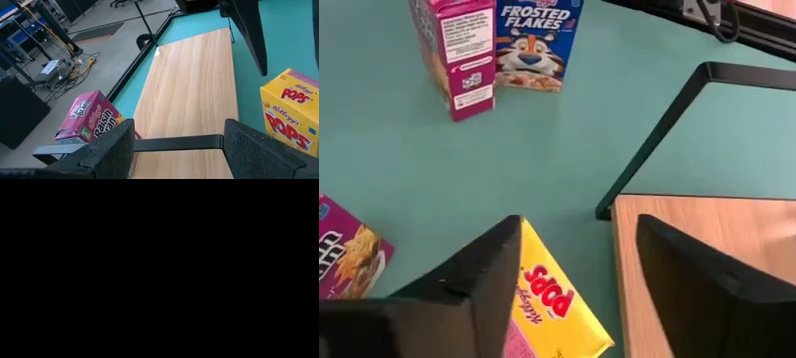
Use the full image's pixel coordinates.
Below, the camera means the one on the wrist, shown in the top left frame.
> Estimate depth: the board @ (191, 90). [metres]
0.381 metres
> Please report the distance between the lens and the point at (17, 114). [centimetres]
223.7 centimetres
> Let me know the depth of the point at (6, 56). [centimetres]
295.0 centimetres
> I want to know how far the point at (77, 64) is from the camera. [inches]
128.5 inches
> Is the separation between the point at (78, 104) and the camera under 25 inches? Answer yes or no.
yes
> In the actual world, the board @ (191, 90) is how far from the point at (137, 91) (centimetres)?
18.1 centimetres
